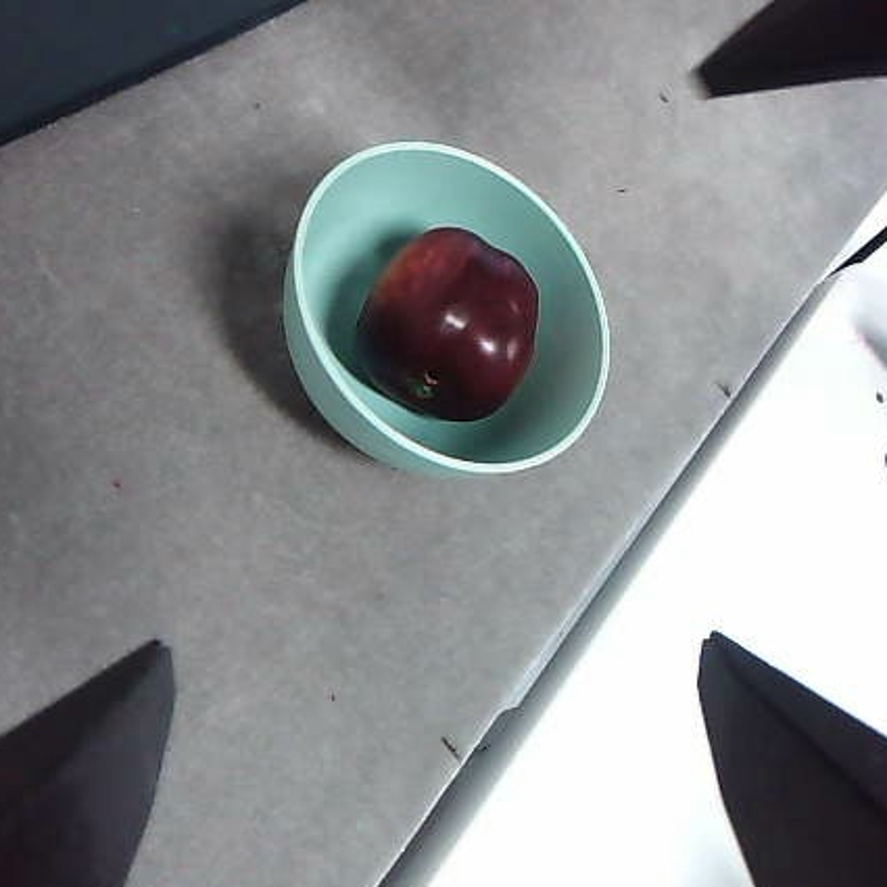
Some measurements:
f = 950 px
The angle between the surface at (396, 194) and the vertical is 23°.
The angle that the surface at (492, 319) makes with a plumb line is 79°.
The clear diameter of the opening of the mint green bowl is 11 centimetres.
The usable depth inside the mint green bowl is 5 centimetres.
